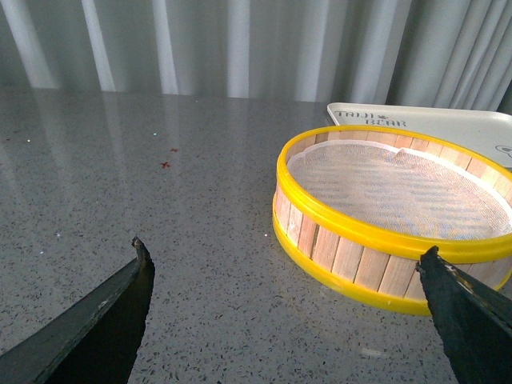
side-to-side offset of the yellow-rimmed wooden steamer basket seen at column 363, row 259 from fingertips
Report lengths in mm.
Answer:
67 mm to the right
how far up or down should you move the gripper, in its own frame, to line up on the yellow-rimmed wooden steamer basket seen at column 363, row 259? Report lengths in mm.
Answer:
80 mm down
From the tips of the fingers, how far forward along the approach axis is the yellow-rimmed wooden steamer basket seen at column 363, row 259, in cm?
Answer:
9.3 cm
